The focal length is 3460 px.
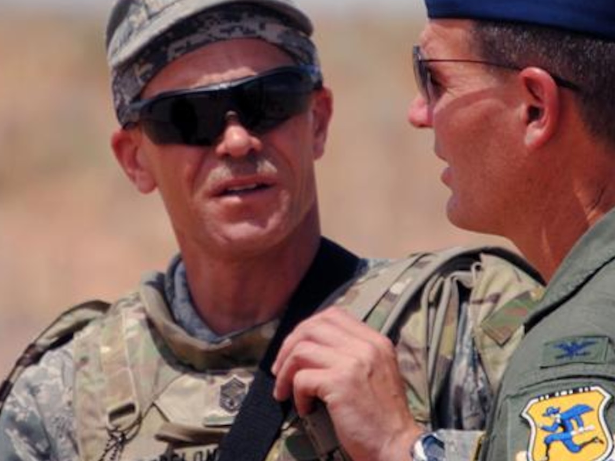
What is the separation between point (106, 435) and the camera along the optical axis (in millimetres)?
7358

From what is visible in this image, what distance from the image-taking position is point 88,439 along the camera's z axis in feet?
24.2

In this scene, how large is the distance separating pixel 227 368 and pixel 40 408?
1.38ft

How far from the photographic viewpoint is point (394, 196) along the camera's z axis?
132 ft

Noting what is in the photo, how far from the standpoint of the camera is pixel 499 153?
5244 millimetres

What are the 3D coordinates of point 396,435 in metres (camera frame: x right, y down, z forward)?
(0.17, 0.39, 6.55)

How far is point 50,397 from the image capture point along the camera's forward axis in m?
7.50

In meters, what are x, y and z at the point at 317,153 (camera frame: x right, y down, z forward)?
(0.02, -0.18, 8.12)

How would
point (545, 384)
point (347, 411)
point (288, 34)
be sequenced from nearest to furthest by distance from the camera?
point (545, 384) < point (347, 411) < point (288, 34)

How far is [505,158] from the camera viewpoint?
523cm

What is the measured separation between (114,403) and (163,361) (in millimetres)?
244

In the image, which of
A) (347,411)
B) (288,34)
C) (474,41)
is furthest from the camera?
(288,34)

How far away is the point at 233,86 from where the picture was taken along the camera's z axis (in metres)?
7.50

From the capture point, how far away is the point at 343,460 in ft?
22.8

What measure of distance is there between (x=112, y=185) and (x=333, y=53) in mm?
11743

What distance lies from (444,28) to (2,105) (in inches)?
1707

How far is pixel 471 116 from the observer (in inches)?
209

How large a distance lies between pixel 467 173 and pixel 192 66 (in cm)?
234

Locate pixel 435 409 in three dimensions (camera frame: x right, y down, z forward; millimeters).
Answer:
(258, 360, 6959)

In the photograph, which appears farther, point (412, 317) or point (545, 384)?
point (412, 317)

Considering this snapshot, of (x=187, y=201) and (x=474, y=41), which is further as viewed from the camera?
(x=187, y=201)

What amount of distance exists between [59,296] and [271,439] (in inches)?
1060
